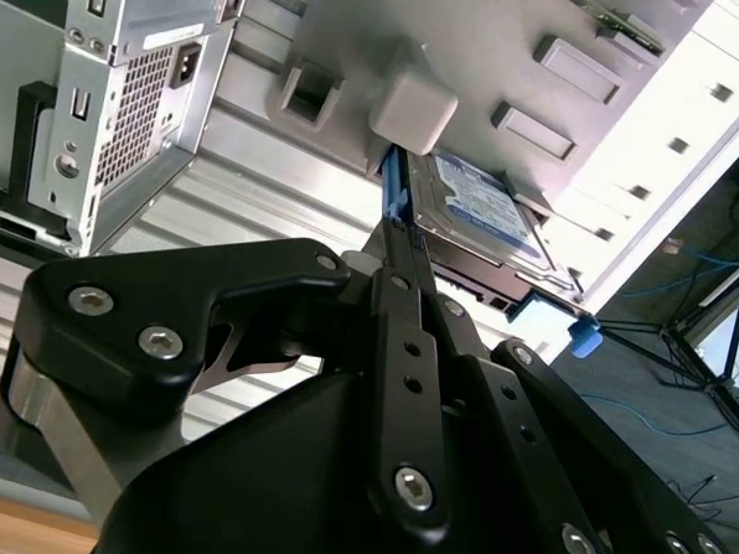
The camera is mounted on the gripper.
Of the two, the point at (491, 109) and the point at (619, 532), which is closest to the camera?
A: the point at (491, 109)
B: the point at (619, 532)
B
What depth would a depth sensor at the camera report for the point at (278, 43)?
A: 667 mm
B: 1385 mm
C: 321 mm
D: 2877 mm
C
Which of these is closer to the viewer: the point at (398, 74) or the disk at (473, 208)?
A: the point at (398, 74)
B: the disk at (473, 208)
A
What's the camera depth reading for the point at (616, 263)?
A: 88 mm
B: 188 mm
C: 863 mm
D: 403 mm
D
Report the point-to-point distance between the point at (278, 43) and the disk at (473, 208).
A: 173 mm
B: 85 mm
A
